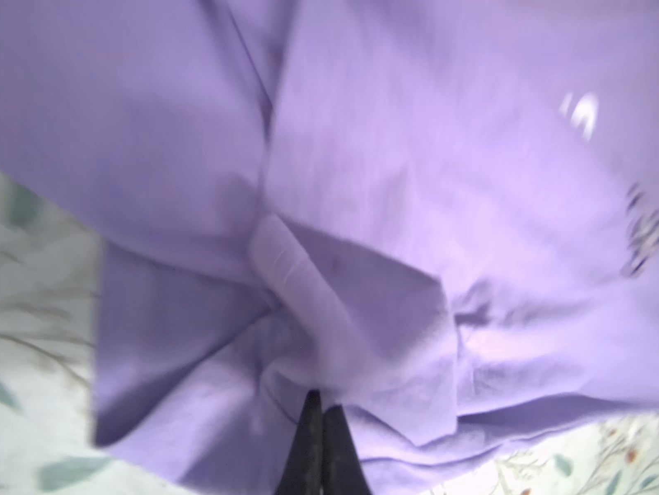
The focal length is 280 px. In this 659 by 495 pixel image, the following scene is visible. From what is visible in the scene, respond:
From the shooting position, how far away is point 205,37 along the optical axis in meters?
0.105

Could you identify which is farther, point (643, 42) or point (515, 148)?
point (643, 42)

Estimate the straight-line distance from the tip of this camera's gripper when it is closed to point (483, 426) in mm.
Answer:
124

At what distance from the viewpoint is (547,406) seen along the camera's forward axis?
0.597 ft

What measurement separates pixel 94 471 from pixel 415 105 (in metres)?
0.201

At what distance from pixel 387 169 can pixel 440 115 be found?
30mm

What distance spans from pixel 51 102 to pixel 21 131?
1.5 centimetres

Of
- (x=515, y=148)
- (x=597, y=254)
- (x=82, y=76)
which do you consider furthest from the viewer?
(x=597, y=254)

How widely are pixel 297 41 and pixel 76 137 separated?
0.305 ft

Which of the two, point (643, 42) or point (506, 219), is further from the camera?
point (643, 42)

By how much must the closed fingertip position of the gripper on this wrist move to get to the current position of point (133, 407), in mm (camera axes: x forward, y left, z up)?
(23, 81, -13)

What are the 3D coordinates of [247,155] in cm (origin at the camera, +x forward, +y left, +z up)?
(11.2, 3.4, 3.5)

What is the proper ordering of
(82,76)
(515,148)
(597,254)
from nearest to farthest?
(82,76) → (515,148) → (597,254)

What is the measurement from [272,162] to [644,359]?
0.938 feet

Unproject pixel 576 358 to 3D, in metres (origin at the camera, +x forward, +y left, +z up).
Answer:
(0.180, -0.156, -0.065)

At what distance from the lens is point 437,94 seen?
11.6 cm

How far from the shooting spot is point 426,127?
0.385ft

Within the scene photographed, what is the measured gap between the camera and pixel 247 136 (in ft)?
0.365

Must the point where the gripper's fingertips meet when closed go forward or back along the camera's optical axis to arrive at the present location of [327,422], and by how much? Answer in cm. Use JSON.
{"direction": "back", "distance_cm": 1.7}

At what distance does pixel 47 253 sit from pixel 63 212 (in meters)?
0.017

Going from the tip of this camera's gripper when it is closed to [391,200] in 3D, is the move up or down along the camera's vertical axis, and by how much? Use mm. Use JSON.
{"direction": "up", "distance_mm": 70}

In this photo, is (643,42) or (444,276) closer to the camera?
(444,276)

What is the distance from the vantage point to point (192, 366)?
0.397ft

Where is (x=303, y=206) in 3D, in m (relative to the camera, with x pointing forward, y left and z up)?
(0.117, 0.011, 0.016)

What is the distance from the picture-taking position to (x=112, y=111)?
105 millimetres

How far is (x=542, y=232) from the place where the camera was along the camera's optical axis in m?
0.141

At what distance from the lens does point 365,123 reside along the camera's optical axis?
114 mm
